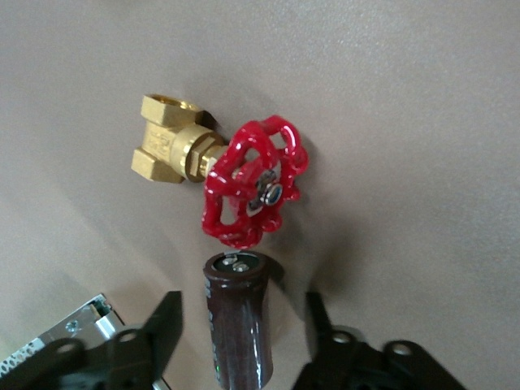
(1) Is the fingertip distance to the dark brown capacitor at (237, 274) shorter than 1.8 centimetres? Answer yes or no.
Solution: no
